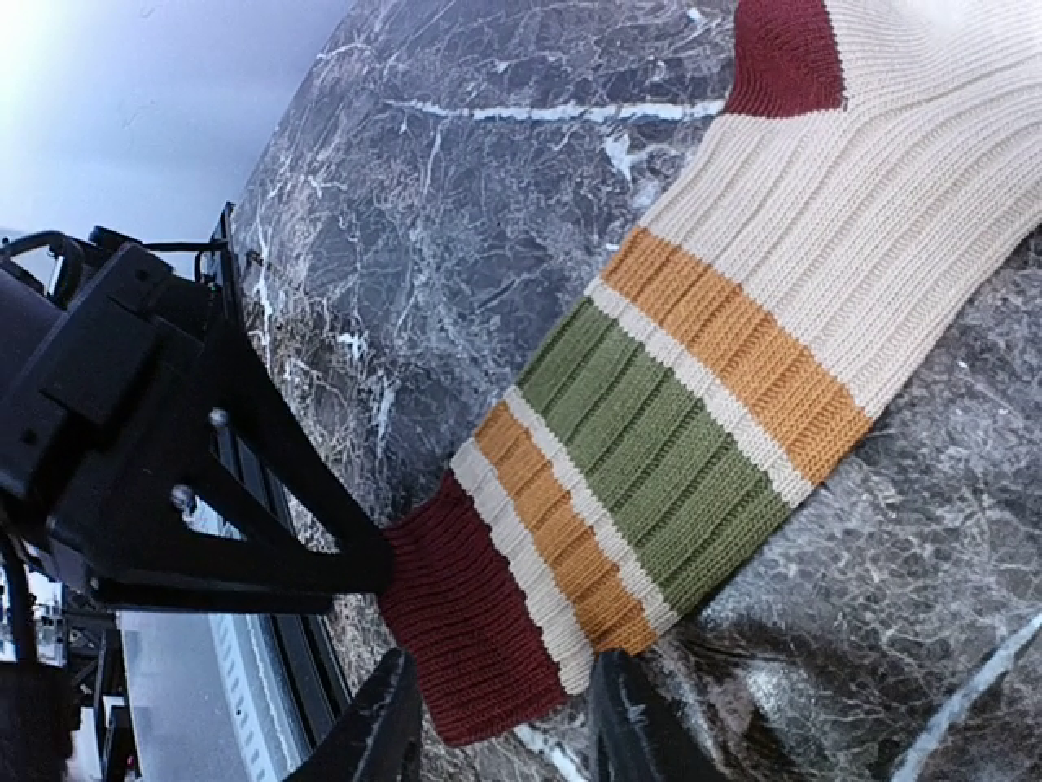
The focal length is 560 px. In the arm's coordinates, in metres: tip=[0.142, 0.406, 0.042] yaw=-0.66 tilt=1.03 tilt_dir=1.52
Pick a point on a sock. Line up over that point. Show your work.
Sock: at (863, 183)
Spot straight below the gripper: (611, 654)
Gap right in the image ≈ 0.074 m
Gap up in the image ≈ 0.087 m
Image right, in the arm's axes = (cos(yaw), sin(yaw)) = (cos(-0.66), sin(-0.66)) = (0.790, -0.613)
Image up, in the arm's axes = (-sin(yaw), cos(yaw)) = (0.613, 0.790)
Move = gap right × image right + gap up × image up = 0.074 × (0.790, -0.613) + 0.087 × (0.613, 0.790) = (0.112, 0.023) m
Goal = tip + move = (0.142, 0.406) + (0.112, 0.023) = (0.254, 0.429) m
Length of the move = √(0.112² + 0.023²) = 0.114 m
Lined up before moving (within 0.02 m)? 0.114 ≥ 0.02, so no
